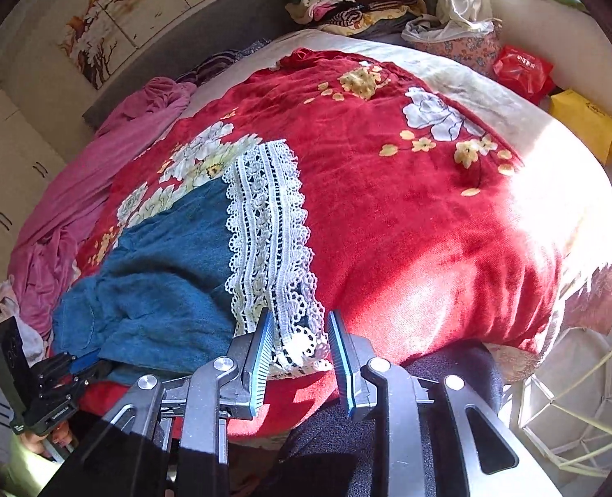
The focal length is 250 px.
### Give an estimate of the distance between the spot at pixel (112, 100) and the spot at pixel (296, 392). (in m)
2.662

### Where in the image can you see the red floral blanket?
(405, 214)

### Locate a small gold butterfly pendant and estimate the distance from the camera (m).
Not in this picture.

